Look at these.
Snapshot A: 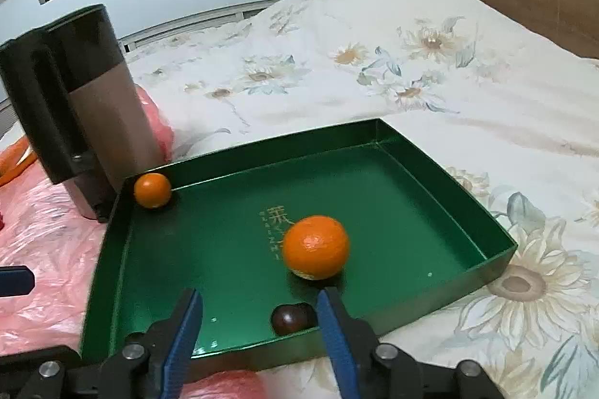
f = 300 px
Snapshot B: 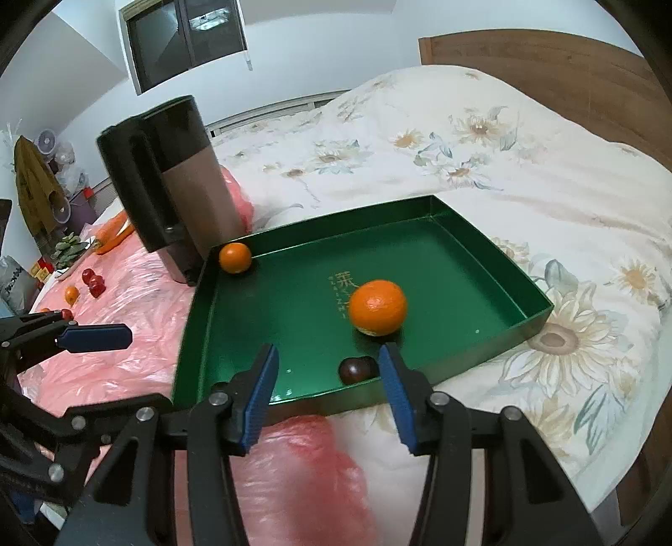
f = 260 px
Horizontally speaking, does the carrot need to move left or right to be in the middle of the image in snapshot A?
right

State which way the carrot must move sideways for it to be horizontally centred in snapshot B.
right

